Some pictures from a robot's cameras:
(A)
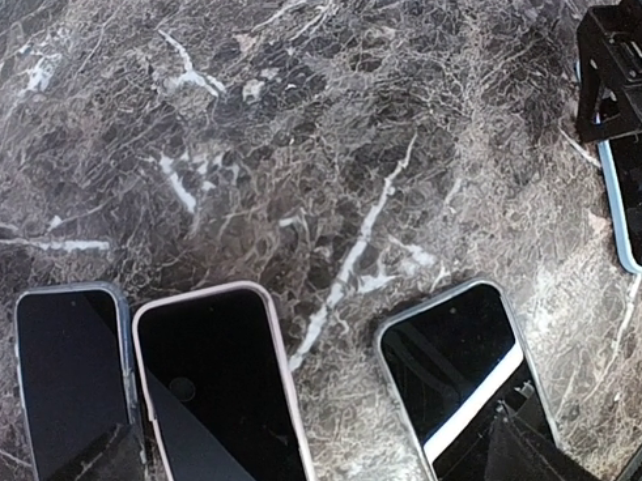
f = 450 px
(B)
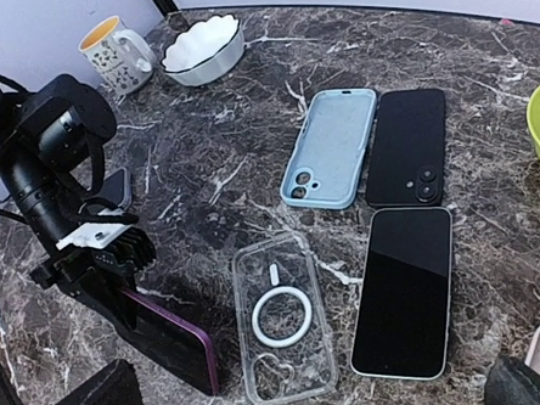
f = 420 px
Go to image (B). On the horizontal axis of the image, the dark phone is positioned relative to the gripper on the right.
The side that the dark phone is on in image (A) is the left.
